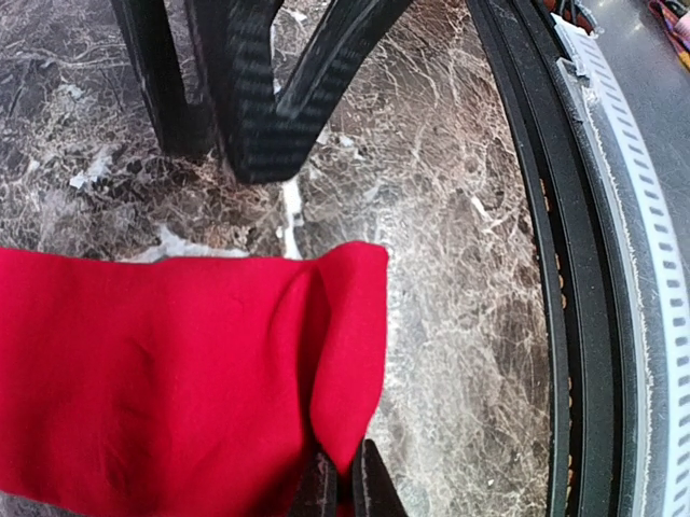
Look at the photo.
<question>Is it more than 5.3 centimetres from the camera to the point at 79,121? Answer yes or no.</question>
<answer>yes</answer>
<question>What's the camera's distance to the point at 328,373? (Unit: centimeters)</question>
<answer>9.1 centimetres</answer>
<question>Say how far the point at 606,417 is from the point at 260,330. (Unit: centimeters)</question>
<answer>14.5 centimetres</answer>
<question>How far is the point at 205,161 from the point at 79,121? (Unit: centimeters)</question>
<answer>5.9 centimetres</answer>
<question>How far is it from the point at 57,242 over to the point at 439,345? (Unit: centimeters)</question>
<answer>13.1 centimetres</answer>
